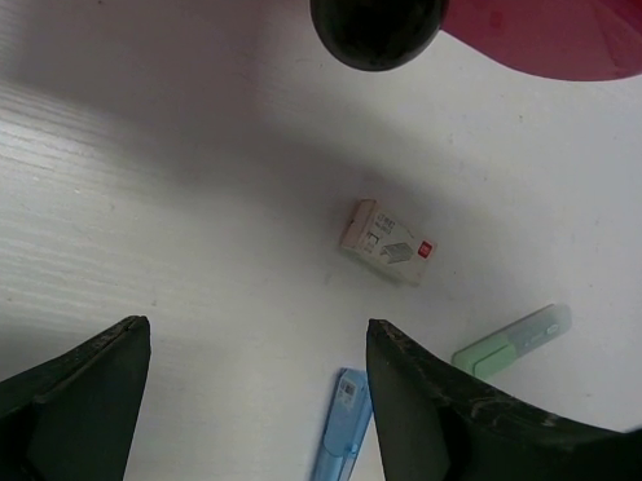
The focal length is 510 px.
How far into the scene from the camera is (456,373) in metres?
0.102

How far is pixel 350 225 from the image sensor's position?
0.292m

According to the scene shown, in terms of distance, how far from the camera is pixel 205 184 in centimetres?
24.3

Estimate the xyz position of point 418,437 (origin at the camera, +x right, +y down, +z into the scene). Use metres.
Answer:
(0.018, 0.036, 0.093)

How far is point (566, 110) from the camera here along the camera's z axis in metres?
0.397

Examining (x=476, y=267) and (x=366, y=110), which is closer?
(x=366, y=110)

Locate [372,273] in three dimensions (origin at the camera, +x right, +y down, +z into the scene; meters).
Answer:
(0.030, 0.020, 0.305)

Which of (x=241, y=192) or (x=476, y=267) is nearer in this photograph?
(x=241, y=192)

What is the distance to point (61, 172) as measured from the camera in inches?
8.12

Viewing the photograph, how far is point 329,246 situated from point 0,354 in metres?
0.170

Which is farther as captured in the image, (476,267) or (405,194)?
(476,267)

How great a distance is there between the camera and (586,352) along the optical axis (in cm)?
44.3

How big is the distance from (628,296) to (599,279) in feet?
0.170

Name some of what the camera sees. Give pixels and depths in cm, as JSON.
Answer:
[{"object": "drawer knob", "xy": [377, 10], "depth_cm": 11.2}]

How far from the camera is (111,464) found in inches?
4.35

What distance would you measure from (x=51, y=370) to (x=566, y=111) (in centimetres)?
40.1

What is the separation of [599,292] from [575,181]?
0.104 m

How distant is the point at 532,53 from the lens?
16.1 cm
